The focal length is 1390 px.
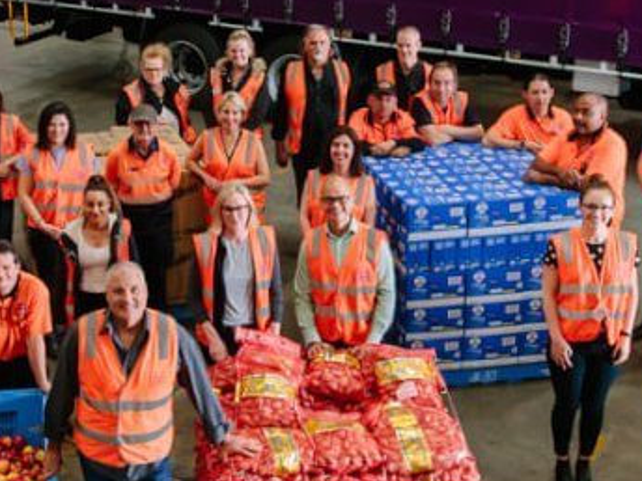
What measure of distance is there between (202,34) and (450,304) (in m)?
5.77

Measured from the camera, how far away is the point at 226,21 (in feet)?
42.6

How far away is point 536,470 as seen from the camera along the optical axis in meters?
7.59

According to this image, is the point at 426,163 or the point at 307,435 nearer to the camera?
the point at 307,435

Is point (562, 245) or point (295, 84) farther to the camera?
point (295, 84)

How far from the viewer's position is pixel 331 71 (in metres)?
9.40

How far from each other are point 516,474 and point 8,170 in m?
3.60

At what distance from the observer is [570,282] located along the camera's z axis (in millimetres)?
6730

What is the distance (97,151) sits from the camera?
9.07m

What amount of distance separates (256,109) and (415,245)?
172 centimetres

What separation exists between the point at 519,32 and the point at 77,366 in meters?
6.84

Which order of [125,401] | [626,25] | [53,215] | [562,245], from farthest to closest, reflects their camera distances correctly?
[626,25]
[53,215]
[562,245]
[125,401]

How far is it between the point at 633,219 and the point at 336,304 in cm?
498

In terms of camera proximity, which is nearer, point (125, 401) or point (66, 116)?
point (125, 401)

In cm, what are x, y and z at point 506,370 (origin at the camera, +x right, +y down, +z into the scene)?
(110, 78, 856)

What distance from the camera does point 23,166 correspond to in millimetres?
8387

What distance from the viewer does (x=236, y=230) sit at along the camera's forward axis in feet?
22.3

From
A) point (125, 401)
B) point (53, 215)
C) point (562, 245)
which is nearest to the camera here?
point (125, 401)

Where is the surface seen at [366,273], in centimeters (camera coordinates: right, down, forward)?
(22, 16, 690)

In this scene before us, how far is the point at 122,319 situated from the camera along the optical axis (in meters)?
5.54

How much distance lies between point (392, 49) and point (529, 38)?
143 cm

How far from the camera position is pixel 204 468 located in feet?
21.0

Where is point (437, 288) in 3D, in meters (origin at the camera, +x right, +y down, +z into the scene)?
(0.66, 0.27, 8.22)
